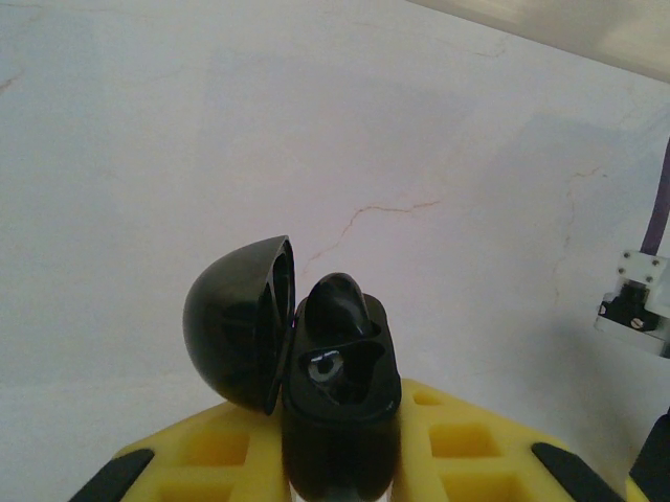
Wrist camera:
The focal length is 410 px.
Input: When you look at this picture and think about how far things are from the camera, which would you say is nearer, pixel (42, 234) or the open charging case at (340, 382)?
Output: open charging case at (340, 382)
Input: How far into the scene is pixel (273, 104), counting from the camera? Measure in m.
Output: 0.288
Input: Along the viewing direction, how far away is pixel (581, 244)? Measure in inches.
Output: 13.3
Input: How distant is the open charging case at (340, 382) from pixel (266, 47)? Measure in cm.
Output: 30.9
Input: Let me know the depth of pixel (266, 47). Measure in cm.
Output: 31.8
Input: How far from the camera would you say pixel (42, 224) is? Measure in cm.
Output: 19.0
